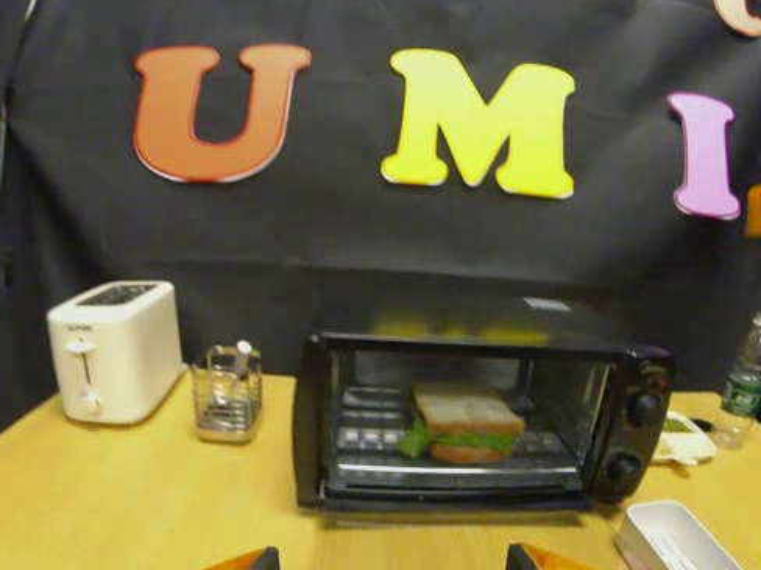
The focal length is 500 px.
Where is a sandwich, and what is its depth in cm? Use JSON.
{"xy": [463, 421], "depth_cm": 43.7}
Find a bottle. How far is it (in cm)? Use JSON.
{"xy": [755, 354], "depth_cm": 51.9}
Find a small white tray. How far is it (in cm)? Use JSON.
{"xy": [705, 569], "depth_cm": 30.9}
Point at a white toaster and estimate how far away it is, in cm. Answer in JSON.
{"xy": [117, 338], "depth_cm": 47.5}
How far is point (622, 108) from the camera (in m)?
0.76
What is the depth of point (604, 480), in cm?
41.2
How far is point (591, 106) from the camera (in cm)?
75.2
